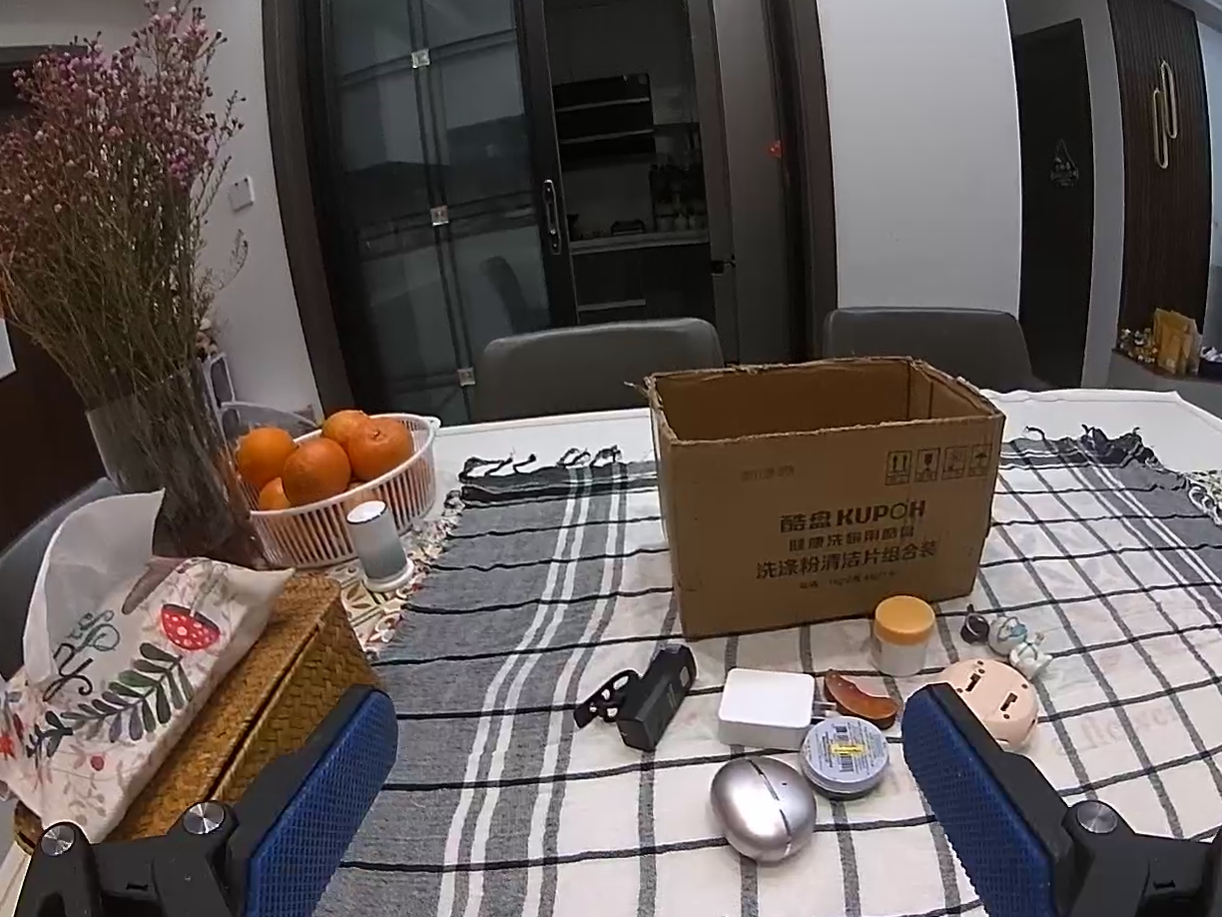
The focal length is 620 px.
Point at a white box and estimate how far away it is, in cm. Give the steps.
Pixel: (767, 707)
Endpoints: (718, 707), (813, 715)
Span in pixels = √((813 - 718)² + (715 - 707)²) = 95 px
Actual span ≈ 5.5 cm
Distance from the camera = focal length · actual span / span in pixels = 620 · 5.5 / 95 = 35.9 cm
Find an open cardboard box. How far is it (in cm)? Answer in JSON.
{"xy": [827, 495], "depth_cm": 37.5}
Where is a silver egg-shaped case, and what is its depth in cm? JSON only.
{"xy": [764, 807], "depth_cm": 27.3}
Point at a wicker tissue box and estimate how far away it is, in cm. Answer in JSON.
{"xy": [244, 713], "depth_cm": 25.9}
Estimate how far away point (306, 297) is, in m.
1.563
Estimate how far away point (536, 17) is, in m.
1.248
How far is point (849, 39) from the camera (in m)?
1.186
